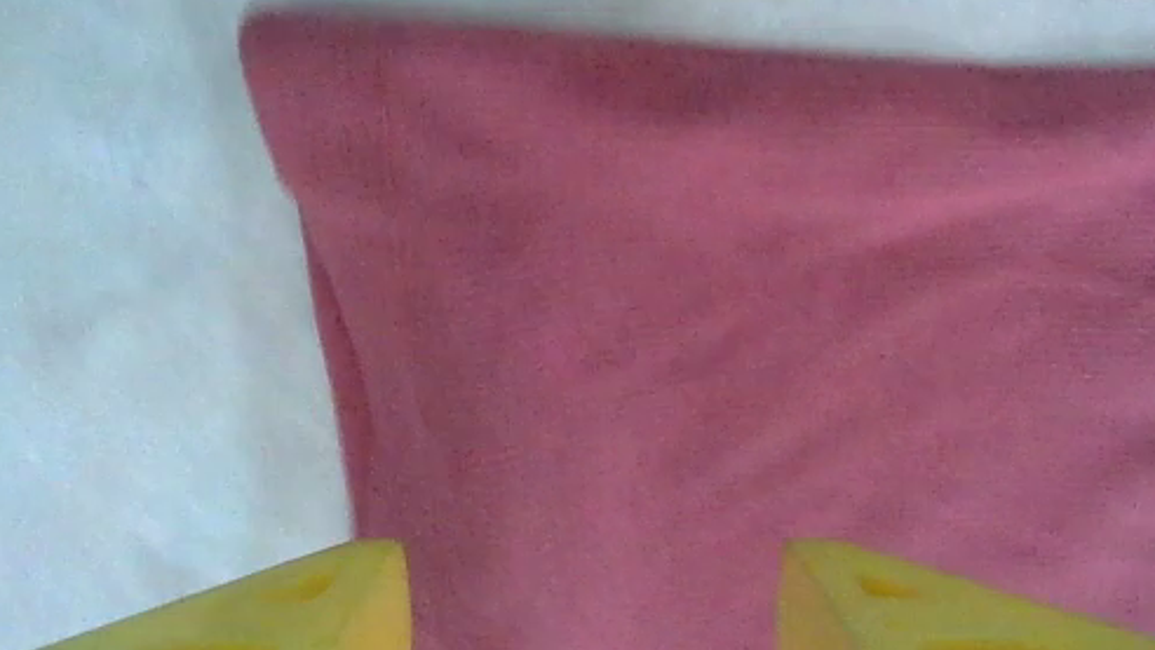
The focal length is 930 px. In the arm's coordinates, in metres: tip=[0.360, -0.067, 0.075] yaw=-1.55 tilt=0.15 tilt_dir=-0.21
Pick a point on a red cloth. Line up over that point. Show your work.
Red cloth: at (670, 308)
Going straight down, the gripper lands at: (577, 359)
Error right in the image ≈ 0.014 m
Error up in the image ≈ 0.009 m
Image right, in the arm's axes = (cos(yaw), sin(yaw)) = (cos(-1.55), sin(-1.55)) = (0.021, -1.000)
Image up, in the arm's axes = (-sin(yaw), cos(yaw)) = (1.000, 0.021)
Move = error right × image right + error up × image up = 0.014 × (0.021, -1.000) + 0.009 × (1.000, 0.021) = (0.009, -0.014) m
New position = tip + move = (0.360, -0.067) + (0.009, -0.014) = (0.369, -0.081) m
Distance to move = √(0.009² + (-0.014)²) = 0.017 m
Lined up to begin with (within 0.02 m)? 0.017 < 0.02, so yes
